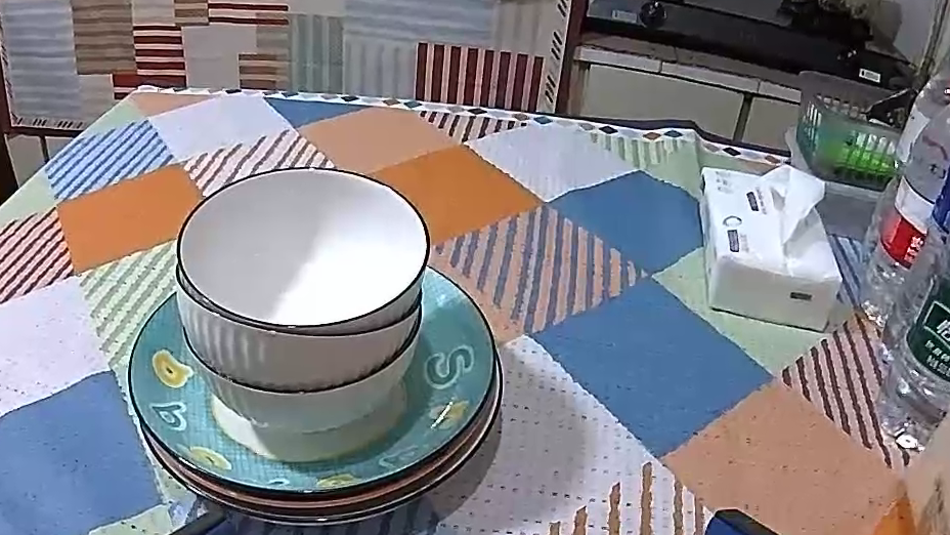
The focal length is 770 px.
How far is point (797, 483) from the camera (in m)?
0.433
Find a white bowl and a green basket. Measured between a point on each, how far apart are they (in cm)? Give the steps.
White bowl: pixel (284, 251), depth ~ 34.0 cm
Green basket: pixel (840, 149), depth ~ 60.7 cm
Offset across the image ~ 43.7 cm
Depth offset = 60.7 - 34.0 = 26.7 cm
Distance = sqrt(offset across the image**2 + depth offset**2) = sqrt(43.7**2 + 26.7**2) = 51.2 cm
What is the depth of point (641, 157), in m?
0.751
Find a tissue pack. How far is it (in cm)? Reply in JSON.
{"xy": [767, 251], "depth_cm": 53.0}
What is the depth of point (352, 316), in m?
0.319
